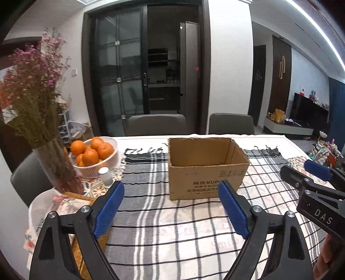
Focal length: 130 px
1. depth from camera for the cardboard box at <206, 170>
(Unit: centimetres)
Approximately 33.2 centimetres
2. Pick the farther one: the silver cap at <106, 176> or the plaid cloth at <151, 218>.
The silver cap
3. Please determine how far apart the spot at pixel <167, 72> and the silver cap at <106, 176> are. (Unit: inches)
Approximately 140.8 inches
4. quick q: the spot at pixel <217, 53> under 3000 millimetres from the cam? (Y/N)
Y
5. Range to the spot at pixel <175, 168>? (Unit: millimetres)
Approximately 329 millimetres
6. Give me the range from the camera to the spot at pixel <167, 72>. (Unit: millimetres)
Approximately 3272 millimetres
